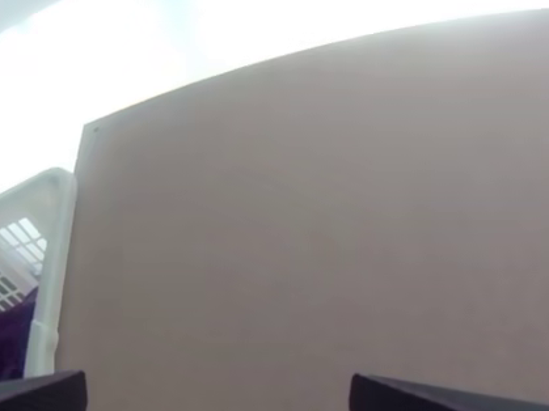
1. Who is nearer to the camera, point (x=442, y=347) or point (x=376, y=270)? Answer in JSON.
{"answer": "point (x=442, y=347)"}
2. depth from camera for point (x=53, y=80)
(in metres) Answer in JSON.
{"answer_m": 0.653}
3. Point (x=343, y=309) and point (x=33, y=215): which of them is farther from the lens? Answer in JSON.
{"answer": "point (x=33, y=215)"}
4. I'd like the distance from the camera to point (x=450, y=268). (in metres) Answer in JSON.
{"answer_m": 0.312}
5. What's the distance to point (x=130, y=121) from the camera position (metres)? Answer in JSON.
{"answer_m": 0.541}
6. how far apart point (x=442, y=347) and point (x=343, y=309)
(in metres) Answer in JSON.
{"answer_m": 0.075}
